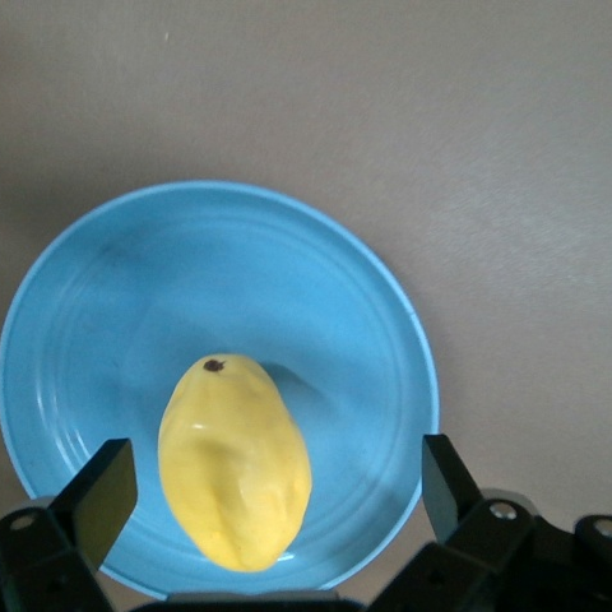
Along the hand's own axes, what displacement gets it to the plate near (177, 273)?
Left by 4.8 centimeters; up by 6.8 centimeters; forward by 6.6 centimeters.
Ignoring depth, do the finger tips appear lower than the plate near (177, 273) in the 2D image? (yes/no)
Yes.
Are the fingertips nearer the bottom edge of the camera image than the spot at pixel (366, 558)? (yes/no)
No.
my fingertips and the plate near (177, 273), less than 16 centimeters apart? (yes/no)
Yes.
